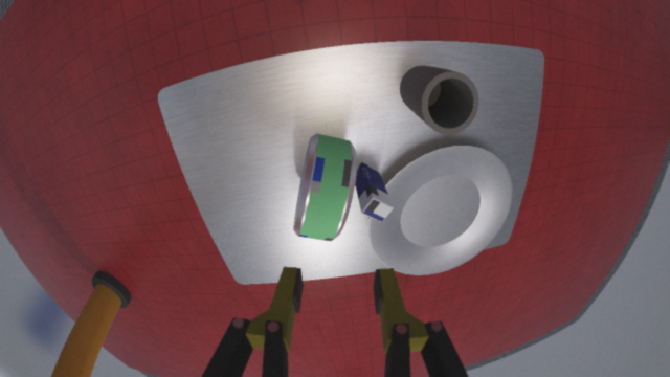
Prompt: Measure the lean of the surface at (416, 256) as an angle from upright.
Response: ~69 deg

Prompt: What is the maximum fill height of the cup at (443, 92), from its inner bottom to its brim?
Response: ~57 mm

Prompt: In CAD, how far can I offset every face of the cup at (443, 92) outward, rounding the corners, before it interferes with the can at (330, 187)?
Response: ~55 mm

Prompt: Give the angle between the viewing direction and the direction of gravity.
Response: ~31 deg

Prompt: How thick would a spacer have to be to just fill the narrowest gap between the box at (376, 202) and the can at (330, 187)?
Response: ~14 mm

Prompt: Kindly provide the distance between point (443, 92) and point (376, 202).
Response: ~117 mm

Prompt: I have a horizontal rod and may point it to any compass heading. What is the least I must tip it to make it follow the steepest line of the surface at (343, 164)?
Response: ~55 deg

